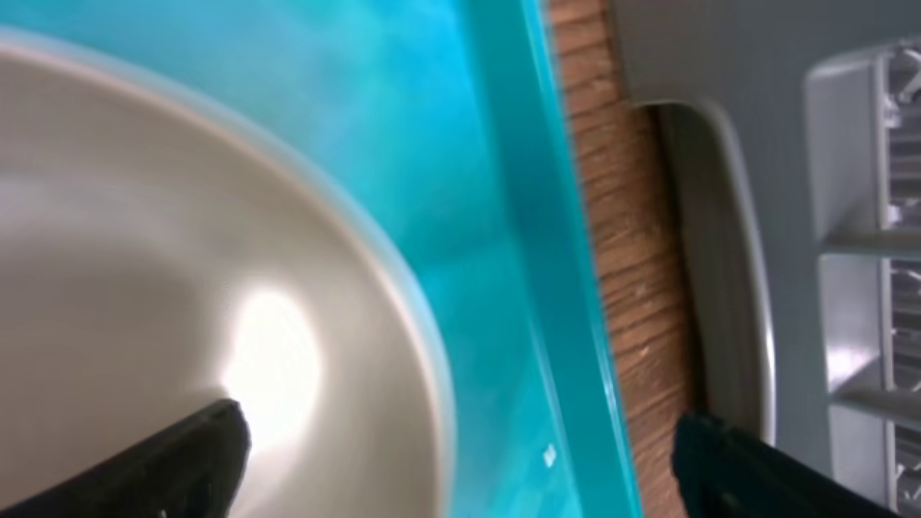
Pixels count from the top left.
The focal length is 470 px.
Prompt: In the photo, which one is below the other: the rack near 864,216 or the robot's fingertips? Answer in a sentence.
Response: In the photo, the robot's fingertips are below the rack near 864,216.

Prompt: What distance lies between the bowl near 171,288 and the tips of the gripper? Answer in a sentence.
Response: The Euclidean distance from the gripper fingertips to the bowl near 171,288 is 68mm.

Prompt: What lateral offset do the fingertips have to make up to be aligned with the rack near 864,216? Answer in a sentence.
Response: The arm's lateral step to align the jaws with the rack near 864,216 is 110mm to the right.

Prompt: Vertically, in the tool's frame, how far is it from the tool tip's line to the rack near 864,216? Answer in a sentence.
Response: In the gripper's frame, the rack near 864,216's up/down displacement from the approach line is 27mm up.

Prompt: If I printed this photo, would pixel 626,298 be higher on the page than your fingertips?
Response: Yes.

